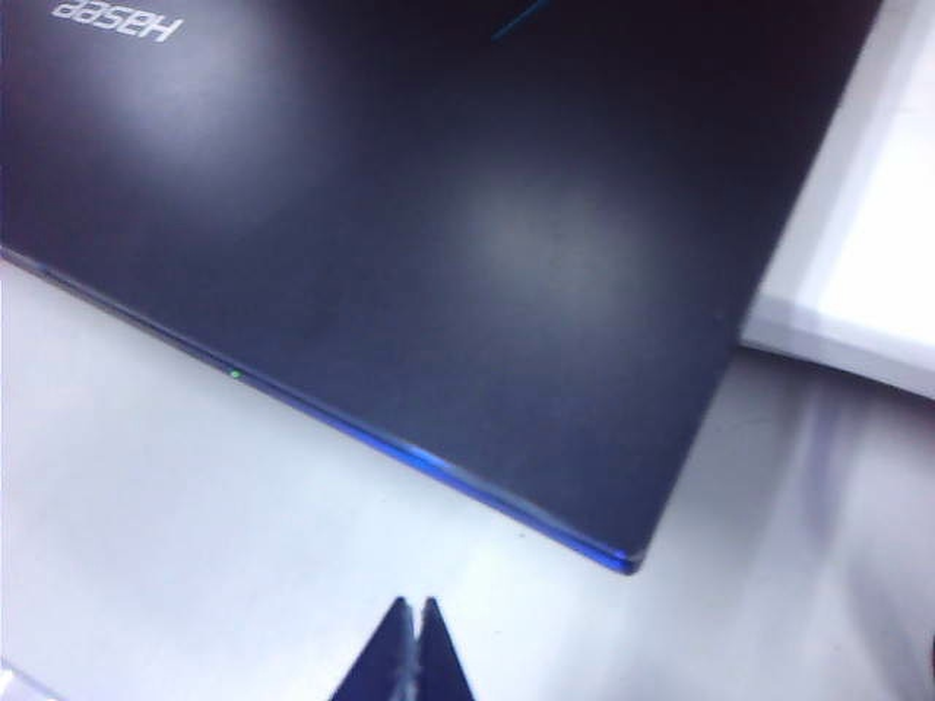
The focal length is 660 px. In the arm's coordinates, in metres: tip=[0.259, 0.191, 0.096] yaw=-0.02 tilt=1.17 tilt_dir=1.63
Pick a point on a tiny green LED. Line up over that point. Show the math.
Tiny green LED: at (235, 374)
Where the gripper would land: (492, 688)
Offset right in the image ≈ -0.036 m
Offset up in the image ≈ 0.040 m
Image right, in the arm's axes = (cos(yaw), sin(yaw)) = (cos(-0.02), sin(-0.02)) = (1.000, -0.020)
Image up, in the arm's axes = (-sin(yaw), cos(yaw)) = (0.020, 1.000)
Move = offset right × image right + offset up × image up = -0.036 × (1.000, -0.020) + 0.040 × (0.020, 1.000) = (-0.035, 0.041) m
Goal = tip + move = (0.259, 0.191) + (-0.035, 0.041) = (0.224, 0.232) m
Distance to move = √((-0.035)² + 0.041²) = 0.054 m
Lined up before the move (within 0.02 m)? 0.054 ≥ 0.02, so no
